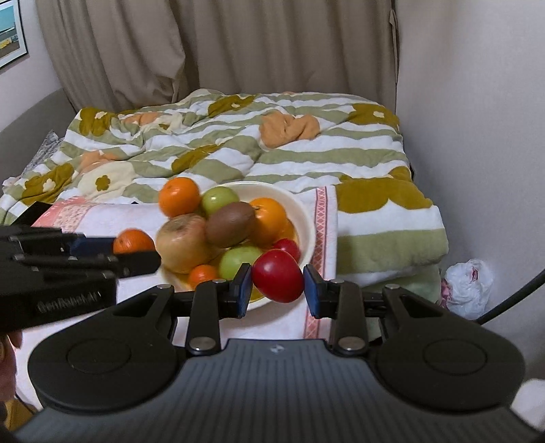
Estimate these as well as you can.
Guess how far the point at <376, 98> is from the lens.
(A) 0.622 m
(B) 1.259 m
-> (B) 1.259 m
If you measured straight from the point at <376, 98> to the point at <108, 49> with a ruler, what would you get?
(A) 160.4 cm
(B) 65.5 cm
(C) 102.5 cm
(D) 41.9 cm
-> (A) 160.4 cm
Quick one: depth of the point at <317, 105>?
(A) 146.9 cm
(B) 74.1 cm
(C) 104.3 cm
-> (C) 104.3 cm
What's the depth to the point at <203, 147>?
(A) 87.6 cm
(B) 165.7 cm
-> (A) 87.6 cm
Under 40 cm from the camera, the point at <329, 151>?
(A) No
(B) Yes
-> (A) No
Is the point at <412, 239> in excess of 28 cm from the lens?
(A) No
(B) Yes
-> (B) Yes
